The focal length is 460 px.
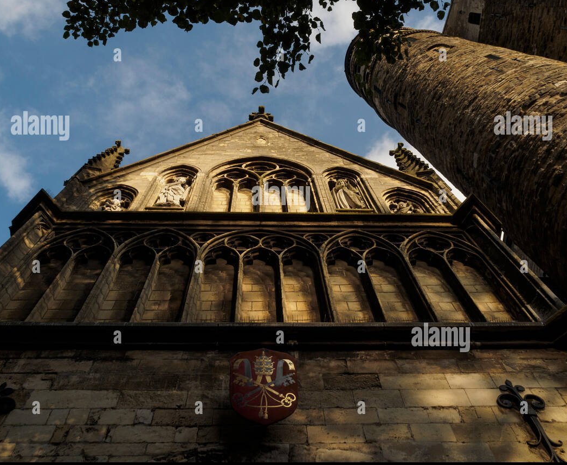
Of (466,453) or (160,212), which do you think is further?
(160,212)

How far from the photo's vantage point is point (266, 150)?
14465 mm

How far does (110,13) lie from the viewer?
27.9ft

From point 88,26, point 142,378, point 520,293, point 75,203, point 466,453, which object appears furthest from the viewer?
point 75,203

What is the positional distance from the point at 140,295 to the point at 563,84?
9020 mm

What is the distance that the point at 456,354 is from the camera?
5.80m

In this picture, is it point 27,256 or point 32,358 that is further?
point 27,256

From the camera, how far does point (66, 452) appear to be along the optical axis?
4.34 meters

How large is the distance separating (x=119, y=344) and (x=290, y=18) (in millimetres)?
5966

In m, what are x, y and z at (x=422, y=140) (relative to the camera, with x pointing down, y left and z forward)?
(-2.99, -4.50, 14.78)

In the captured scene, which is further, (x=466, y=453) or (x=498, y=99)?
(x=498, y=99)

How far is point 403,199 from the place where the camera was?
11.6 m

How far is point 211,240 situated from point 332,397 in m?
4.04

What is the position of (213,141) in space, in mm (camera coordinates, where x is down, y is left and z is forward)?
(-2975, 2286, 14946)

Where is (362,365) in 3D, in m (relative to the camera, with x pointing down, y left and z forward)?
(1.59, -0.95, 5.54)

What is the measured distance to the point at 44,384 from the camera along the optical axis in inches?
202

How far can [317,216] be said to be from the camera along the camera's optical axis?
9062 mm

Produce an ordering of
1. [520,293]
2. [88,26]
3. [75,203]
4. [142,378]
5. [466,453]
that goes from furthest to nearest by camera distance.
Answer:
[75,203] > [88,26] > [520,293] > [142,378] > [466,453]

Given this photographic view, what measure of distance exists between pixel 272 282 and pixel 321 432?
10.5 feet

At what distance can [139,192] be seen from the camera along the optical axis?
1129 centimetres

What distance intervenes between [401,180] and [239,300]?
23.5 ft

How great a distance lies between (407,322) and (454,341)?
621 mm

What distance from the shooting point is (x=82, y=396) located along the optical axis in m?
4.96
